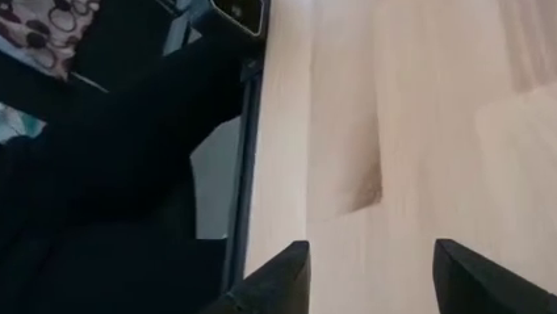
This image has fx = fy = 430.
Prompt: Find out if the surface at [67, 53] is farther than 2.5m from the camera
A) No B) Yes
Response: A) No

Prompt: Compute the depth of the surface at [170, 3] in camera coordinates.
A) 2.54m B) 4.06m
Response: A) 2.54m

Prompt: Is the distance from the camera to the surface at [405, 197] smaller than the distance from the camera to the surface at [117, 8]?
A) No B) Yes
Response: B) Yes

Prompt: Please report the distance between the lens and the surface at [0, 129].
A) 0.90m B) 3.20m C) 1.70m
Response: C) 1.70m

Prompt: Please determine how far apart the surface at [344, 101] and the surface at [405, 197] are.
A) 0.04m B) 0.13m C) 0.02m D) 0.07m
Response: D) 0.07m

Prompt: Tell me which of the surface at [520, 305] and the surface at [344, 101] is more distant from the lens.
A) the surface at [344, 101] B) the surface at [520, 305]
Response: A) the surface at [344, 101]

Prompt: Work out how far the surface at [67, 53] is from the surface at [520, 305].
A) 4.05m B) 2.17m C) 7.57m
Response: B) 2.17m

